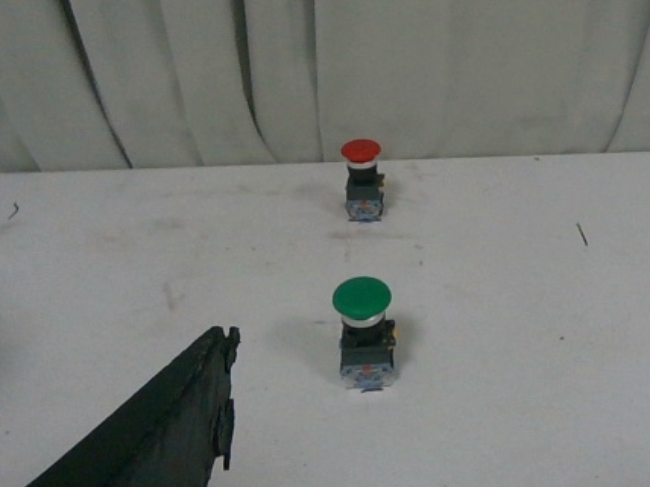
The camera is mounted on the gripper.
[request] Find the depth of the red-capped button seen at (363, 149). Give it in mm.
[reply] 580
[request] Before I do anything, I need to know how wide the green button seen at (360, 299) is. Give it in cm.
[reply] 3.8
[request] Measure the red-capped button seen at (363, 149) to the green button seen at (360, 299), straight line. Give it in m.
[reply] 0.217
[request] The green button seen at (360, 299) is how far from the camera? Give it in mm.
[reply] 394
